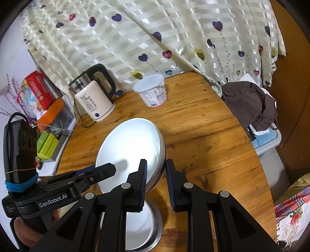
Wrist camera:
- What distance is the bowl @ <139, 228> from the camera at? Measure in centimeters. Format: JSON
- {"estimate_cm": 17.7}
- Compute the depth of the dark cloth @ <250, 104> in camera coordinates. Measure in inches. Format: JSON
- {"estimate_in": 17.7}
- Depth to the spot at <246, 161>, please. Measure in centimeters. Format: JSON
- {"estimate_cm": 19.0}
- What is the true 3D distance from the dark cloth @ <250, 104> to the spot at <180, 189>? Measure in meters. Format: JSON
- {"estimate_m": 0.624}
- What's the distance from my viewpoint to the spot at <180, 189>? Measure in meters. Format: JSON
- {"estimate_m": 0.076}
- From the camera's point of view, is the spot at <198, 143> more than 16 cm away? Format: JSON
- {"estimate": true}
